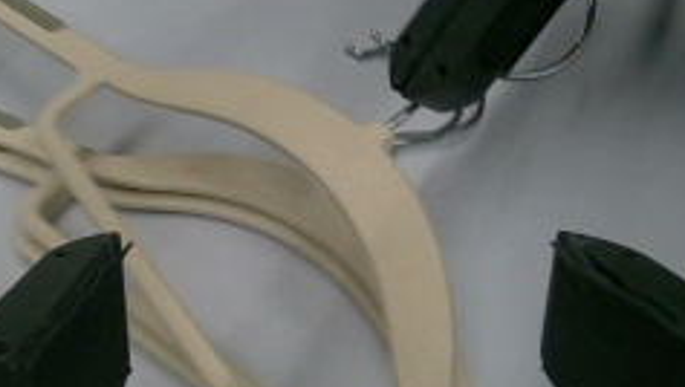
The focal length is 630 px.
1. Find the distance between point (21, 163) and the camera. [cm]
About 20.1 cm.
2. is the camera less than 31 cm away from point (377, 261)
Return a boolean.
true
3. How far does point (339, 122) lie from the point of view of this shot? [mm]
164 mm or so.
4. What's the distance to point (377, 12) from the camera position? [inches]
About 10.3 in from the camera.
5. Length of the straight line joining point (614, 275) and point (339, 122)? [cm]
9.1 cm or so.
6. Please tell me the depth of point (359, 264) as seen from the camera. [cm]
About 18.8 cm from the camera.
